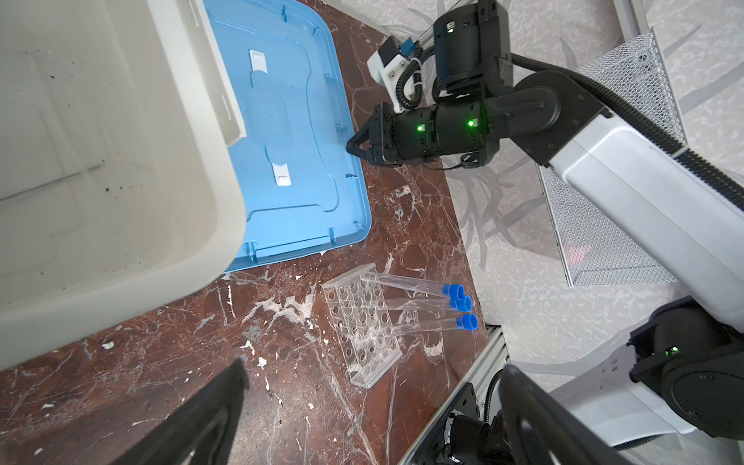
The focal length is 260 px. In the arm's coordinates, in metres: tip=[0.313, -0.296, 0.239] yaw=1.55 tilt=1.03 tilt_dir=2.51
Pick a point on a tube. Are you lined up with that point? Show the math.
Tube: at (466, 322)
Going straight down, the gripper lands at: (204, 345)
Error right in the image: about 0.207 m
Error up in the image: about 0.018 m
Image right, in the arm's axes = (cos(yaw), sin(yaw)) = (cos(1.55), sin(1.55)) = (0.021, 1.000)
Image up, in the arm's axes = (-sin(yaw), cos(yaw)) = (-1.000, 0.021)
Move = error right * image right + error up * image up = 0.207 * (0.021, 1.000) + 0.018 * (-1.000, 0.021) = (-0.014, 0.207) m
New position = tip + move = (0.313, -0.296) + (-0.014, 0.207) = (0.299, -0.089) m
Length of the move = sqrt((-0.014)^2 + 0.207^2) = 0.207 m
Lined up (within 0.02 m)? 0.207 >= 0.02, so no
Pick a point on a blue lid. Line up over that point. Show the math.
Blue lid: at (300, 179)
Going straight down, the gripper lands at: (204, 345)
Error right in the image: about 0.080 m
Error up in the image: about 0.191 m
Image right, in the arm's axes = (cos(yaw), sin(yaw)) = (cos(1.55), sin(1.55)) = (0.021, 1.000)
Image up, in the arm's axes = (-sin(yaw), cos(yaw)) = (-1.000, 0.021)
Move = error right * image right + error up * image up = 0.080 * (0.021, 1.000) + 0.191 * (-1.000, 0.021) = (-0.189, 0.084) m
New position = tip + move = (0.313, -0.296) + (-0.189, 0.084) = (0.124, -0.212) m
Length of the move = sqrt((-0.189)^2 + 0.084^2) = 0.207 m
Lined up before the move (within 0.02 m)? 0.207 >= 0.02, so no
